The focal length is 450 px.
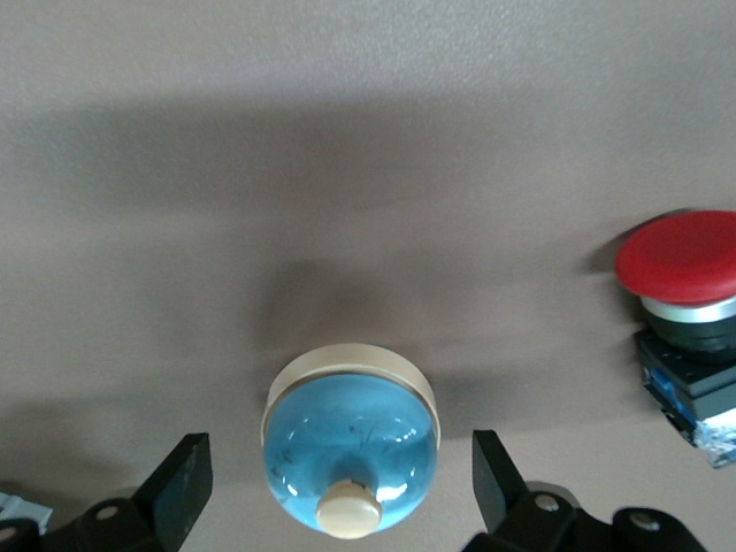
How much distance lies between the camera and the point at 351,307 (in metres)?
0.15

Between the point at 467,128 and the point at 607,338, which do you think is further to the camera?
the point at 607,338

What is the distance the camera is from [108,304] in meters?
0.14

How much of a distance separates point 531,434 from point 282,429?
96 millimetres

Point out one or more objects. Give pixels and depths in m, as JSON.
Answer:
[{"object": "red push button", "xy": [685, 309], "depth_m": 0.119}, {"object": "blue bell", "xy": [349, 452], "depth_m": 0.132}]

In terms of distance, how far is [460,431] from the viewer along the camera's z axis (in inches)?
6.67

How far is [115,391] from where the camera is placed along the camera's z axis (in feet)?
0.52

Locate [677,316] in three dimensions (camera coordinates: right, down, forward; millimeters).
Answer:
(85, 11, 122)

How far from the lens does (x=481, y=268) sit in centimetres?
14.3

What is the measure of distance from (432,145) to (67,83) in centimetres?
10.1

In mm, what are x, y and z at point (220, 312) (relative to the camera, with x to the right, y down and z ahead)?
(-50, 11, 147)

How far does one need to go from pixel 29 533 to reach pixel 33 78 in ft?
0.37

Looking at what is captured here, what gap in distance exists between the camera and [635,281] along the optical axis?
0.12 m

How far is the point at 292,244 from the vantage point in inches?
5.45

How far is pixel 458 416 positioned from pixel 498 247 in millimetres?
68

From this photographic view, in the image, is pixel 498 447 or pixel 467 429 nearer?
pixel 498 447

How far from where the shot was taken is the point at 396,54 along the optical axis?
11.8 cm

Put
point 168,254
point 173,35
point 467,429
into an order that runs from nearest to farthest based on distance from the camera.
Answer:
point 173,35
point 168,254
point 467,429
